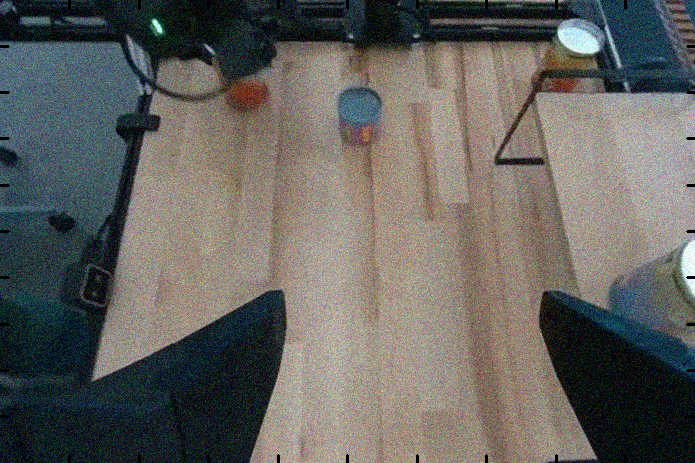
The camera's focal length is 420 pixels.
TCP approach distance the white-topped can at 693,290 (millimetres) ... 165
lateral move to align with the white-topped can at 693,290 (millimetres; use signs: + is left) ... -210
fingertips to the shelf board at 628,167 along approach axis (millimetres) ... 348
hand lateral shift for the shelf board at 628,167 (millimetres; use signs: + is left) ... -255
